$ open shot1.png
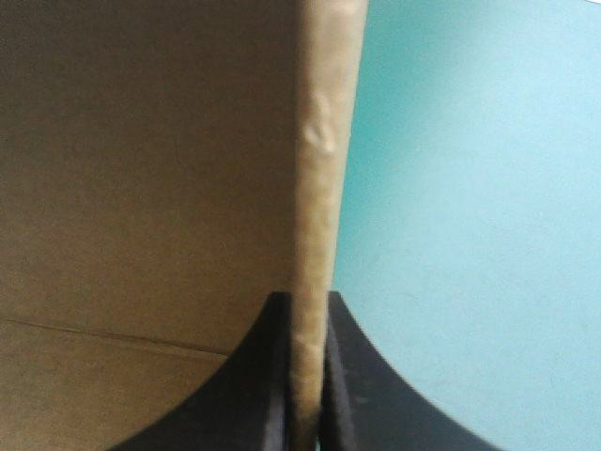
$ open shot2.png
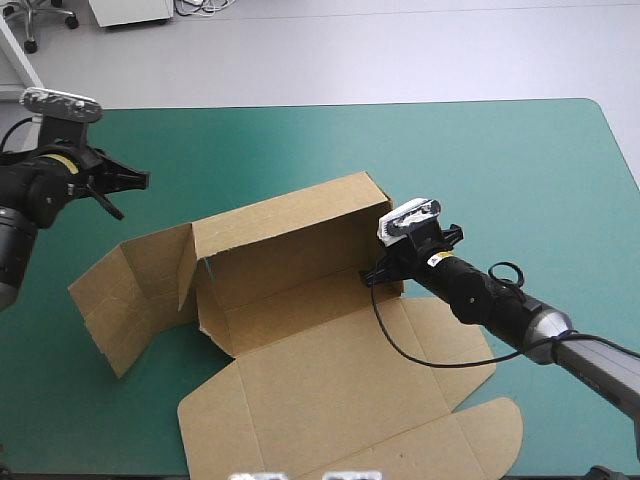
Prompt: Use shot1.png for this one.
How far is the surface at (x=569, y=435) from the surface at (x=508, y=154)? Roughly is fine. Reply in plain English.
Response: The distance is about 168 millimetres.

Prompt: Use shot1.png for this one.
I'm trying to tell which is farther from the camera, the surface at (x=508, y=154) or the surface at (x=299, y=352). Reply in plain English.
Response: It's the surface at (x=508, y=154).

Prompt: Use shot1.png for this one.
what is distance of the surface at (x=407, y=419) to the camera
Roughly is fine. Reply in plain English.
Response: Depth: 67 millimetres.

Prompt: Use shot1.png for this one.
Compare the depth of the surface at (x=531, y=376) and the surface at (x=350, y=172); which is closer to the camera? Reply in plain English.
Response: The surface at (x=531, y=376) is closer to the camera.

